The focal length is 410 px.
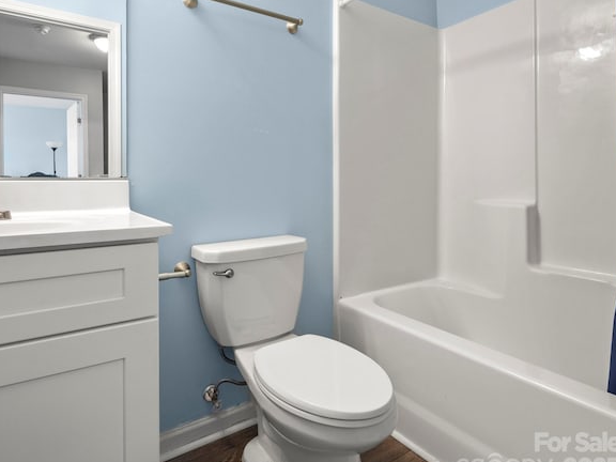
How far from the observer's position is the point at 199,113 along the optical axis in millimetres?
1456

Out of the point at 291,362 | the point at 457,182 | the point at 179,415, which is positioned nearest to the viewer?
the point at 291,362

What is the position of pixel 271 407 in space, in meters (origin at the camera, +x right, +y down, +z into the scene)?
(-0.10, 0.47, 1.08)

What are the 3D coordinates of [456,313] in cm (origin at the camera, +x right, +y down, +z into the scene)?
(72, 40, 198)

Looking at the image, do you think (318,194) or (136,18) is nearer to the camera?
(136,18)

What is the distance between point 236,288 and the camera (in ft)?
4.52

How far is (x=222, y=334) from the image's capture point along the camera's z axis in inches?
55.1

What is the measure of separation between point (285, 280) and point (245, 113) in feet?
2.14

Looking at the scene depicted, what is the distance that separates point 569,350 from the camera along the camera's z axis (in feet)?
5.37

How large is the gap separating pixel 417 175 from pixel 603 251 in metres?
0.85

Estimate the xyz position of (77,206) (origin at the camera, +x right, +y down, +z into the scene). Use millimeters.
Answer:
(-715, -74, 1256)

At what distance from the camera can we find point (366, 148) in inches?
74.0

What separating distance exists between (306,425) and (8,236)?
76 centimetres

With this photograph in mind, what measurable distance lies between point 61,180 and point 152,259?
56 cm

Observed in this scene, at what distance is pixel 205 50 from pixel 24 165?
0.71 metres

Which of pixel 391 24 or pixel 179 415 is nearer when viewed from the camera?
pixel 179 415

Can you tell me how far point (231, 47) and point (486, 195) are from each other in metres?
1.33

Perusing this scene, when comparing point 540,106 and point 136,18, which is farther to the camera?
point 540,106

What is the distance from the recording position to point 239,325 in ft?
4.58

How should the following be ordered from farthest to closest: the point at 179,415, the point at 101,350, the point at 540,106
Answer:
1. the point at 540,106
2. the point at 179,415
3. the point at 101,350

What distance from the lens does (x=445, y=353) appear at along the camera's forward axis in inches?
52.6

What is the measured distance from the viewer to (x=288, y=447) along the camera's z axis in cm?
118

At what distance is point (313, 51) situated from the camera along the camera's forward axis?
5.69 ft
